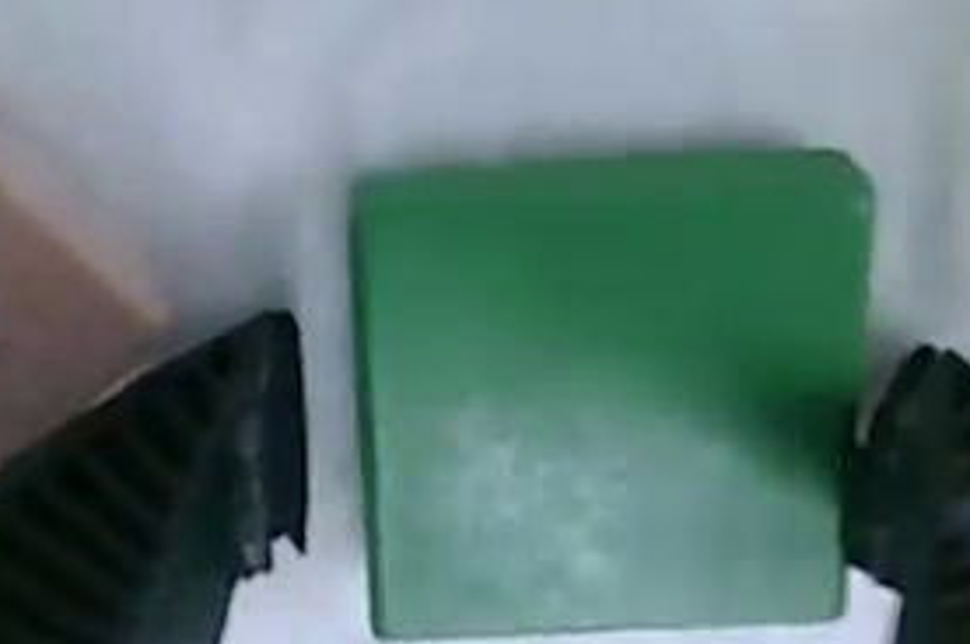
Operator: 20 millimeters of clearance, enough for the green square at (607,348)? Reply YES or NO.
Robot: NO
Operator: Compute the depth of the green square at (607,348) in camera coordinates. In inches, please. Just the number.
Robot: 4.3
